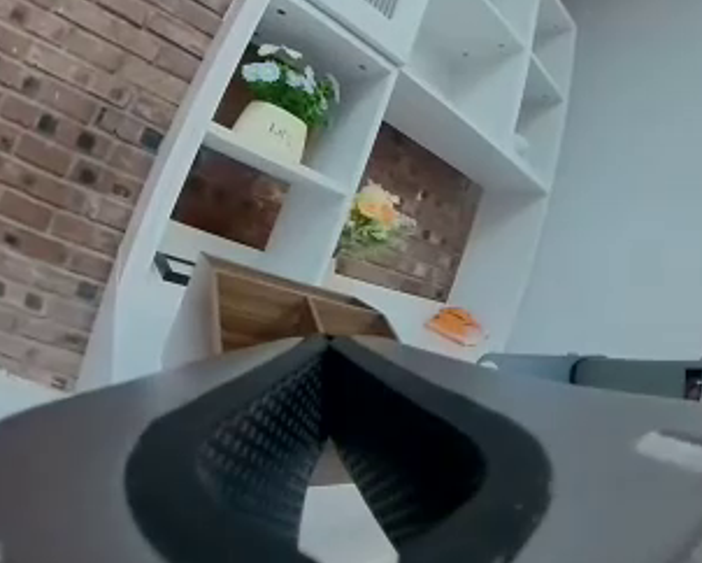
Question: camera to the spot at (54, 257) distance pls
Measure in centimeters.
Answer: The camera is 59.9 centimeters from the spot at (54, 257).

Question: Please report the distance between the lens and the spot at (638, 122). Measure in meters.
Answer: Close to 1.070 meters.

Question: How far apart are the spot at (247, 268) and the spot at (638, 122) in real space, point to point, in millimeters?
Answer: Roughly 1531 millimeters.

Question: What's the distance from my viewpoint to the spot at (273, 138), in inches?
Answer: Around 20.0 inches.

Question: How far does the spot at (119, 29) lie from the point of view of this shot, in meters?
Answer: Depth: 0.498 meters.

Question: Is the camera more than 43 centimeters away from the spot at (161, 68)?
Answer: yep

